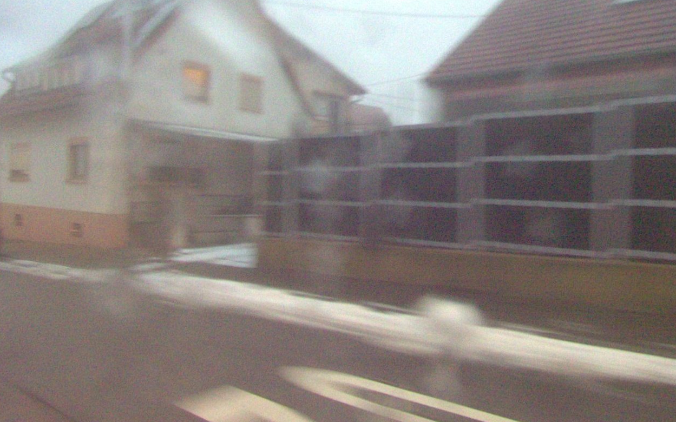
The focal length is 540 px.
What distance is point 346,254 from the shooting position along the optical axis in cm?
901

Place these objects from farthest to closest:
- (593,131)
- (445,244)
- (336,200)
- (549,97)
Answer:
(549,97)
(336,200)
(445,244)
(593,131)

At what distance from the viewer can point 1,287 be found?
33.2 feet

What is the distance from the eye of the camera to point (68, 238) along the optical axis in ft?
59.3

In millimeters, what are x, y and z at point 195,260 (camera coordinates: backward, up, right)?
(-12237, -1071, -3171)

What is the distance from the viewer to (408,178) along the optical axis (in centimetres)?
825

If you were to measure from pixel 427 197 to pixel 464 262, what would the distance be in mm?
1171

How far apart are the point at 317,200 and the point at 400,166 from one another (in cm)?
187

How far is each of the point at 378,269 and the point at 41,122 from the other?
16.0 metres

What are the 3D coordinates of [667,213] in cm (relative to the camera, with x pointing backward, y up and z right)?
(-587, -3, 368)

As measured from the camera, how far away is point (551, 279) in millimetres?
6662

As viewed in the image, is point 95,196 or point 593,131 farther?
point 95,196

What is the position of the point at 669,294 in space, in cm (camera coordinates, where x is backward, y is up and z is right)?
(-576, -87, 361)

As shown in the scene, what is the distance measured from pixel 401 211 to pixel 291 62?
7211mm

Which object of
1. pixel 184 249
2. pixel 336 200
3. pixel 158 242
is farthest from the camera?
pixel 158 242

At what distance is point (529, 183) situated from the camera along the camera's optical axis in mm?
6946

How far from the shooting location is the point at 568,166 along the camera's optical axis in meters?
6.69

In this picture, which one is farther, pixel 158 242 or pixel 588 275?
pixel 158 242

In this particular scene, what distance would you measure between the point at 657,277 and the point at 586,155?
5.20ft

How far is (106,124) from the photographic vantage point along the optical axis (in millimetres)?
16253

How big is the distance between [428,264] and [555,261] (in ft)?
6.17

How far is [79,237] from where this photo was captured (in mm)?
17480
